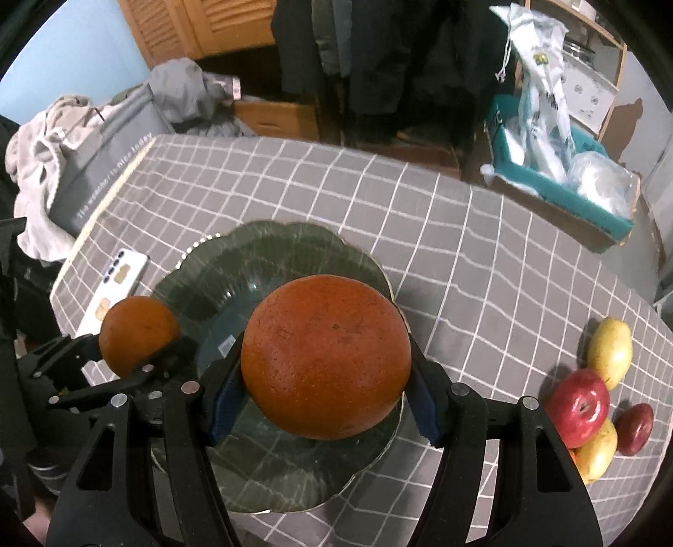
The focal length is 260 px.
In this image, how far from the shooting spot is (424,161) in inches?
23.31

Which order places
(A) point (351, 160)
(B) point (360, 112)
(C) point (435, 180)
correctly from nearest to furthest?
(C) point (435, 180)
(A) point (351, 160)
(B) point (360, 112)

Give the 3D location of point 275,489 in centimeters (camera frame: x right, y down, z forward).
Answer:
(-4.2, 17.9, 15.6)

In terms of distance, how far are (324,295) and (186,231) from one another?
0.289m

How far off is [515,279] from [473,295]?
0.059 meters

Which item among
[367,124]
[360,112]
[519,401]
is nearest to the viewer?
[519,401]

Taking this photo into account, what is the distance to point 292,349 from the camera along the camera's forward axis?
0.268 feet

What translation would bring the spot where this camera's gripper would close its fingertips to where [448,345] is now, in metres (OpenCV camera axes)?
(0.096, 0.021, 0.054)

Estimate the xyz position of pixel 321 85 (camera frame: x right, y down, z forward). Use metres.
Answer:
(-0.010, -0.410, 0.461)

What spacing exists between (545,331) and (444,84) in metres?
0.483

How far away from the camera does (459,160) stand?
0.559 metres

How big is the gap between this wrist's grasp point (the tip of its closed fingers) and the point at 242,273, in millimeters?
141

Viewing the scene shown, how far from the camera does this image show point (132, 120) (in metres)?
0.343

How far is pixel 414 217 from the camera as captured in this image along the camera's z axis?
25.1cm

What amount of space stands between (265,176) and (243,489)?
34.2 centimetres

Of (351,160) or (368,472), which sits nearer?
(368,472)

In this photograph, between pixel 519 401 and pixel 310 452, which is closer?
pixel 519 401

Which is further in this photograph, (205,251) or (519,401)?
(205,251)

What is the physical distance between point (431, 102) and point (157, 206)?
22.61 inches

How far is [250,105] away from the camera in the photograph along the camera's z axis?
2.309 feet

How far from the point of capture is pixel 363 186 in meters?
0.272

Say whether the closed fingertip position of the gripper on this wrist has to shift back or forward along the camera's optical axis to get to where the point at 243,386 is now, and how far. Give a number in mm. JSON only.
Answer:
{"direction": "back", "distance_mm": 37}

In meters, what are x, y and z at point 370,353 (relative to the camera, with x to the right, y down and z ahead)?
(0.015, 0.027, 0.082)

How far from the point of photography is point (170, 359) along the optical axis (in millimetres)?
131

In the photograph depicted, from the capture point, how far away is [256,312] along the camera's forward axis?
0.099 meters

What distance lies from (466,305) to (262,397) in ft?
0.592

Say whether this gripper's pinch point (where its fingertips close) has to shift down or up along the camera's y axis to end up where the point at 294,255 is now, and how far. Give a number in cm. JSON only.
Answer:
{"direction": "up", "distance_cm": 5.2}
